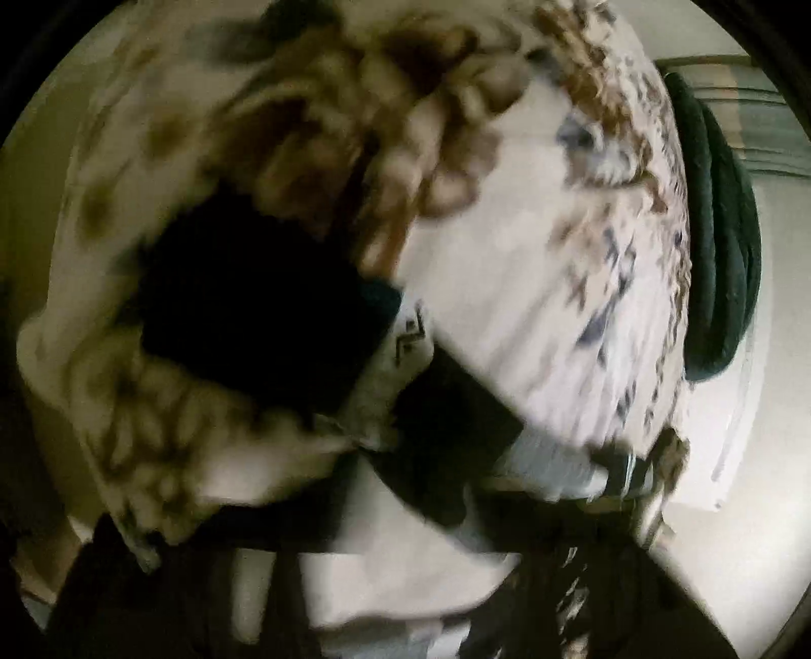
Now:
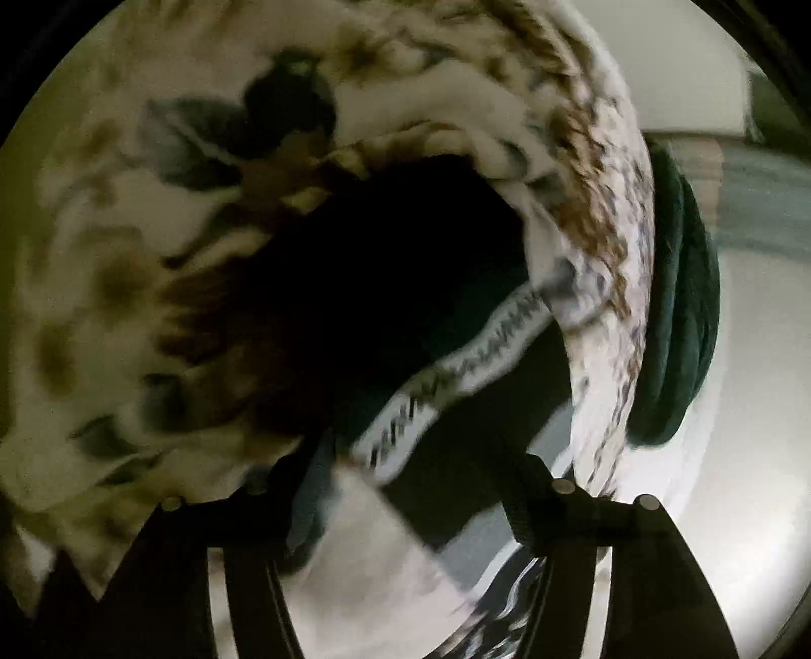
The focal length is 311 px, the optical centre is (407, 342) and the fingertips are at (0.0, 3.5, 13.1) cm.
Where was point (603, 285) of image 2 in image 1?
[629, 161]
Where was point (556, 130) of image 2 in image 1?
[544, 25]
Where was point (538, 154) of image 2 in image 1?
[527, 32]
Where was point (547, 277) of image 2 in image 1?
[563, 126]
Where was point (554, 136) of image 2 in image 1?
[543, 29]
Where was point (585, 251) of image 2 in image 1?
[601, 125]
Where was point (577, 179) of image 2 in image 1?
[578, 67]
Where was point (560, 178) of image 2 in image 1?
[554, 54]
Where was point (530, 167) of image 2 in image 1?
[521, 42]
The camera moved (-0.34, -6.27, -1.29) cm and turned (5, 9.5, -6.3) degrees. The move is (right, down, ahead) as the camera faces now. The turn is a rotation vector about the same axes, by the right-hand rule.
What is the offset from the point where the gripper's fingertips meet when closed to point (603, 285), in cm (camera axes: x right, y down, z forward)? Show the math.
Same point in image 1: (629, 161)
Lens distortion: too large to triangulate
Estimated depth ≈ 24.7 cm
Right of the camera ≈ 18.4 cm
Down from the camera ≈ -5.4 cm
From the fingertips = (right, down, depth) − fingertips = (18.4, -5.4, 24.7) − (0.0, 3.5, 13.1) = (18.4, -8.9, 11.6) cm
Between the fingers? no
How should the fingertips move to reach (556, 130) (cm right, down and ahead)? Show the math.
Same point in image 1: (544, 25)
Lens distortion: too large to triangulate
Estimated depth ≈ 17.2 cm
Right of the camera ≈ 11.2 cm
Down from the camera ≈ -15.9 cm
From the fingertips = (right, down, depth) − fingertips = (11.2, -15.9, 17.2) − (0.0, 3.5, 13.1) = (11.2, -19.4, 4.1) cm
Between the fingers? no
